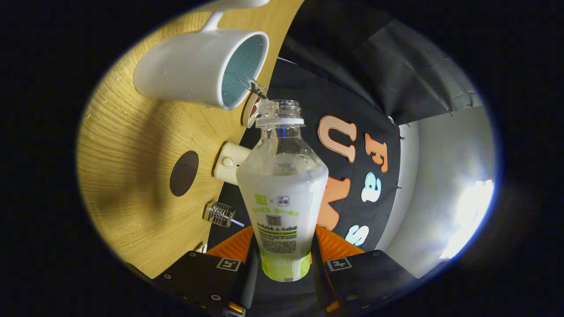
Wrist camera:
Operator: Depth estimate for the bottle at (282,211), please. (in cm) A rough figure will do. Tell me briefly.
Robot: In this image, the depth of the bottle at (282,211) is roughly 8 centimetres.
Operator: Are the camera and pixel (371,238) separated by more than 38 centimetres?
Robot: Yep
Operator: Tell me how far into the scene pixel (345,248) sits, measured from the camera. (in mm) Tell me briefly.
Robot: Measured from the camera, pixel (345,248) is 84 millimetres away.
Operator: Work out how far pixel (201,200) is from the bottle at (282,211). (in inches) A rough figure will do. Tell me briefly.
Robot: Measured in 3D, the distance from pixel (201,200) to the bottle at (282,211) is 16 inches.
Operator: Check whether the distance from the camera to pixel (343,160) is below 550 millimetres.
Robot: Nope
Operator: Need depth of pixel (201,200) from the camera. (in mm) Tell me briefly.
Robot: Pixel (201,200) appears at a camera distance of 368 millimetres.
